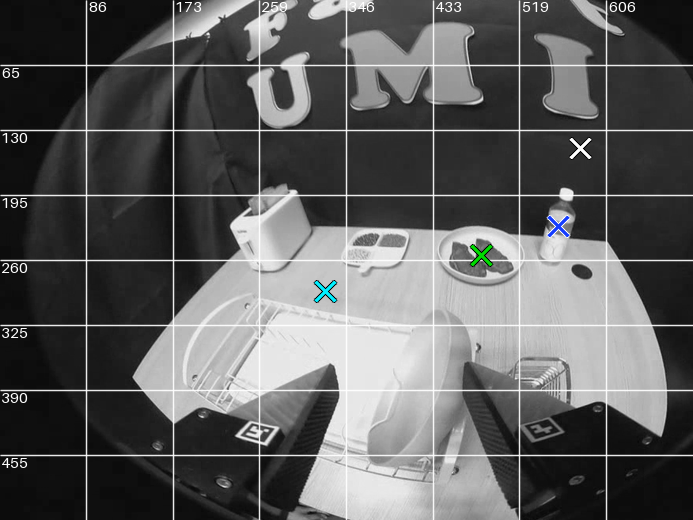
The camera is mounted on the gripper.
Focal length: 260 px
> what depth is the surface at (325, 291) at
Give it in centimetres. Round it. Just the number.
55
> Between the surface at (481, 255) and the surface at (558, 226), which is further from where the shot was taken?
surface at (481, 255)
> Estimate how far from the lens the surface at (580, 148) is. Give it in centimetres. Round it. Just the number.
37
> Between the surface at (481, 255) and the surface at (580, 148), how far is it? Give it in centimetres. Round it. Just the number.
41
